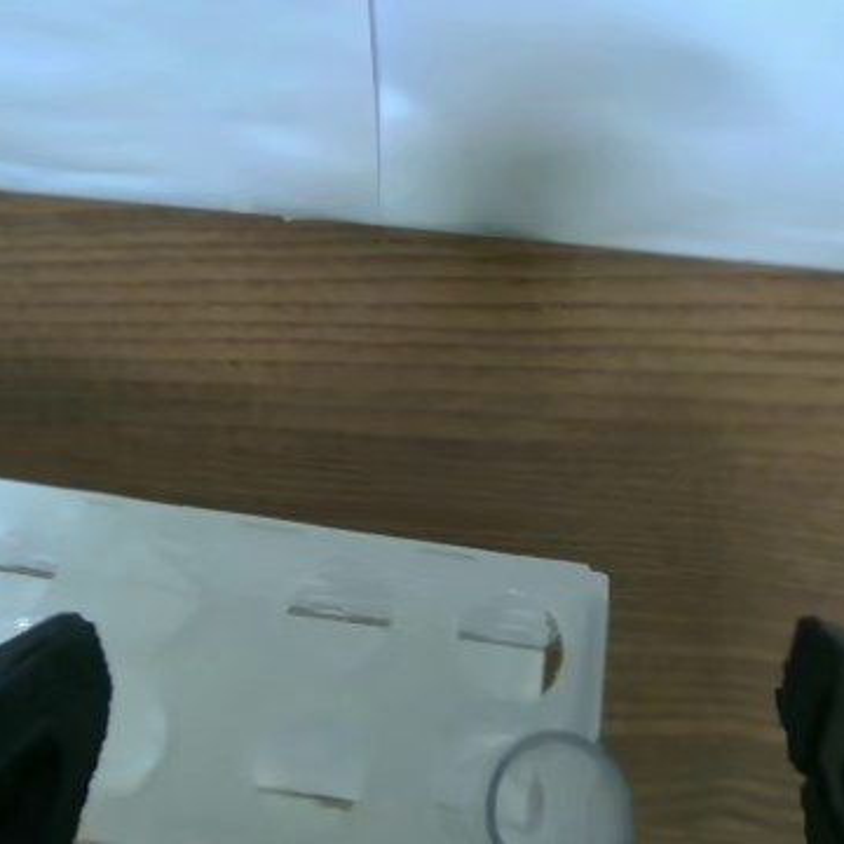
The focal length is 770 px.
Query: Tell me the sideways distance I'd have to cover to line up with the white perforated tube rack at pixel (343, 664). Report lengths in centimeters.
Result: Roughly 1.9 cm to the left for the white perforated tube rack at pixel (343, 664).
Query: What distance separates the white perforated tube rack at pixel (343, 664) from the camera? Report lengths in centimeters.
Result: 13.2 cm.
